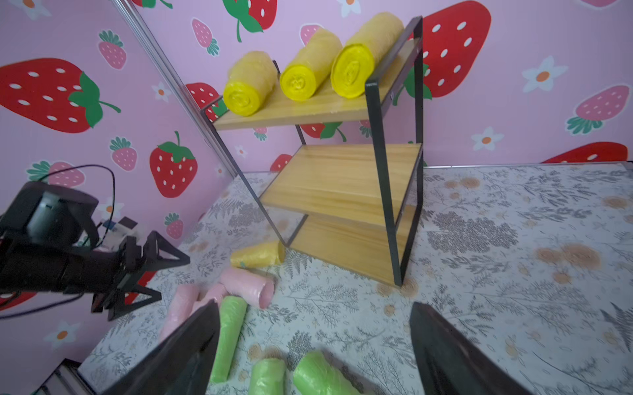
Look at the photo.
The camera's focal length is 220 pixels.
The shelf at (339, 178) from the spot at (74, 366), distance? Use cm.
Roughly 81.3 centimetres.

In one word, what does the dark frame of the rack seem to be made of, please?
Metal

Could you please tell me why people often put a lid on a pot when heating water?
A lid keeps heat and steam in, so the water boils sooner and uses less energy.

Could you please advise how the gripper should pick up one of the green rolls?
Grasp it gently around the middle, across its narrow width, so it isn't squashed or unrolled.

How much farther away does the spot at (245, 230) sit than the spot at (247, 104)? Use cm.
Roughly 38.6 centimetres.

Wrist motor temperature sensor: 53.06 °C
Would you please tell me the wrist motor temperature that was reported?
The wrist motor temperature was reported as 53.06 °C.

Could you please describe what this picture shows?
A robot's wrist camera looks over a patterned surface with a small tiered rack, several rolled yellow, pink and green items, another robotic gripper at the left, and a strawberry-print backdrop.

